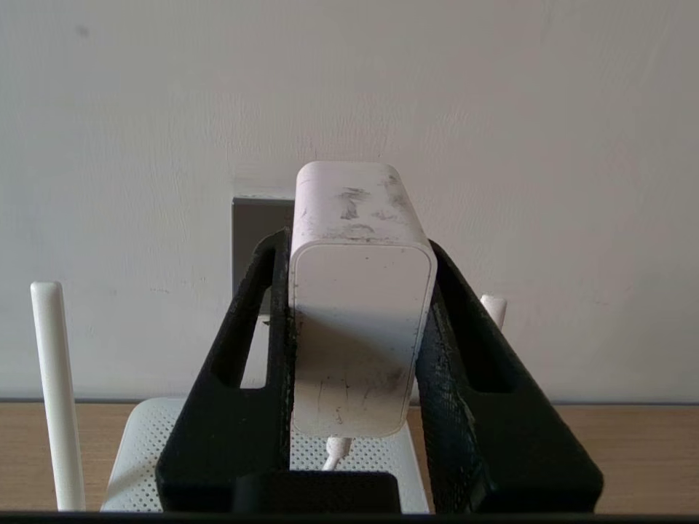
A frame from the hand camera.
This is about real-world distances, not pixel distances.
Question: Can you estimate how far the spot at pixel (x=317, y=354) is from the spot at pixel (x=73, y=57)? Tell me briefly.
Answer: Somewhere around 22.4cm.

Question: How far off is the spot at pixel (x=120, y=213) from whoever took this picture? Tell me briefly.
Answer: Roughly 27.6cm from the viewpoint.

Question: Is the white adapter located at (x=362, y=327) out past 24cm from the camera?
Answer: Nope

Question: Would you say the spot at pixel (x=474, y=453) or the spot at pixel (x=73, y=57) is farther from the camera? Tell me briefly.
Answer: It's the spot at pixel (x=73, y=57).

